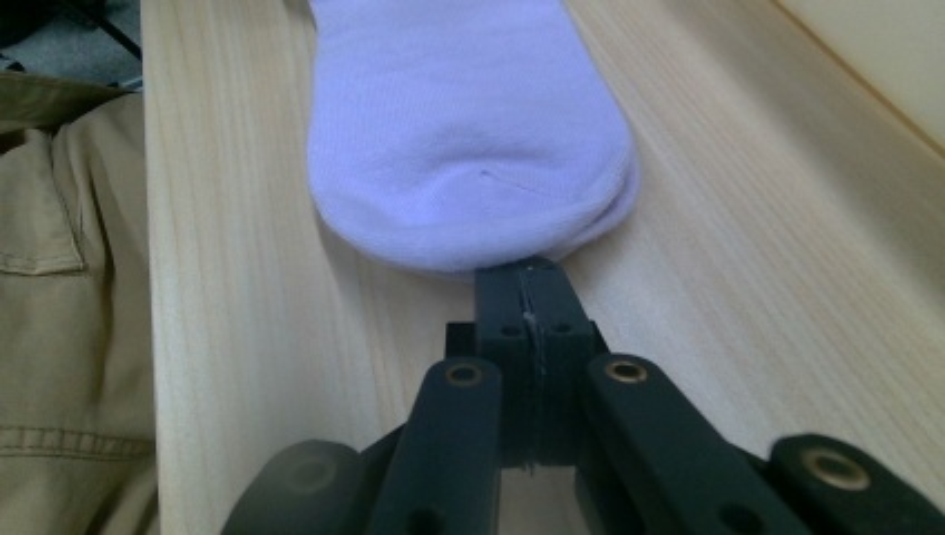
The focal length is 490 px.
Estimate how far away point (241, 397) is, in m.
0.114
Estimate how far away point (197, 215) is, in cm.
14.1
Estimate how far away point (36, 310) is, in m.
0.196
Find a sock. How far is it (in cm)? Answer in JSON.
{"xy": [473, 157], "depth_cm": 11.7}
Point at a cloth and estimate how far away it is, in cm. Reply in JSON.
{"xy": [76, 377], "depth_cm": 19.6}
